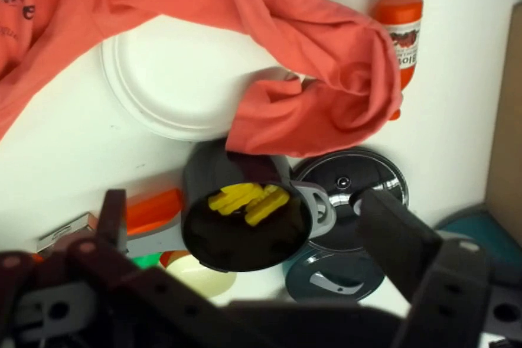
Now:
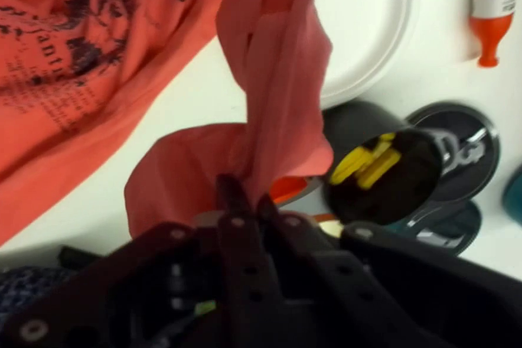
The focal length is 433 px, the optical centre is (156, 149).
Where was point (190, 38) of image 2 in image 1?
[43, 57]
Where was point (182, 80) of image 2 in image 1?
[50, 95]
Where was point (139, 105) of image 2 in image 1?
[0, 116]
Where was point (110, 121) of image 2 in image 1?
out of view
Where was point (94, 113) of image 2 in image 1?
out of view
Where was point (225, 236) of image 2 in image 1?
on the gripper
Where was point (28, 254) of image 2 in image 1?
out of view
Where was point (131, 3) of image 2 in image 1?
out of view
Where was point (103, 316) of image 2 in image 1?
on the gripper
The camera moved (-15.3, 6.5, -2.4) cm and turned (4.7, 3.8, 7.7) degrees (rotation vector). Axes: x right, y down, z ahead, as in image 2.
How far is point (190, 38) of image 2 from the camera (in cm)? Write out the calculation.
In image 1: (43, 57)
Lens distortion: small
With the camera's turn undone = (43, 57) rotated by (-4.7, -3.8, -7.7) degrees = (4, 110)
Parallax in x = 4 - 190 = -186 px
Pixels from centre = 4 - 156 = -152 px
Depth = (focal length × move right - pixels from centre × move ahead) / parallax = (433 × (-15.3) - (-152) × (-2.4)) / (-186) = (-6624.9 - 364.8) / (-186) = -6989.7 / (-186) = 37.6 cm
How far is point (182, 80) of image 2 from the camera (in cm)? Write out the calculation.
In image 1: (50, 95)
Lens distortion: small
With the camera's turn undone = (50, 95) rotated by (-4.7, -3.8, -7.7) degrees = (16, 147)
Parallax in x = 16 - 182 = -166 px
Pixels from centre = 16 - 156 = -140 px
Depth = (focal length × move right - pixels from centre × move ahead) / parallax = (433 × (-15.3) - (-140) × (-2.4)) / (-166) = (-6624.9 - 336) / (-166) = -6960.9 / (-166) = 41.9 cm
